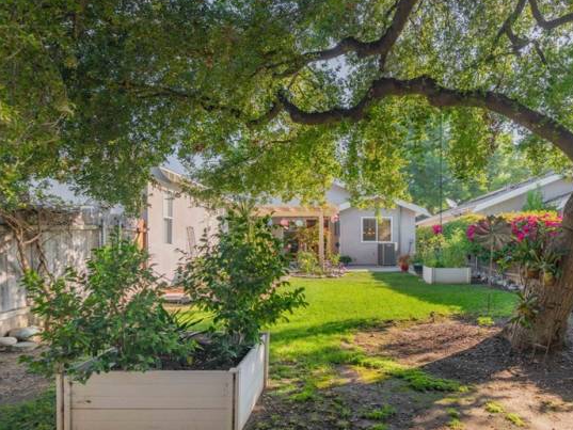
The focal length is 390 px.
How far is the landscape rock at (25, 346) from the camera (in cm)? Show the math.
Endpoints: (12, 346), (38, 346)
Actual size ≈ 38.2 cm
Size in pixels = 38 - 12 = 26 px
Distance from the camera = focal length * actual size / size in pixels = 390 * 38.2 / 26 = 573.0 cm
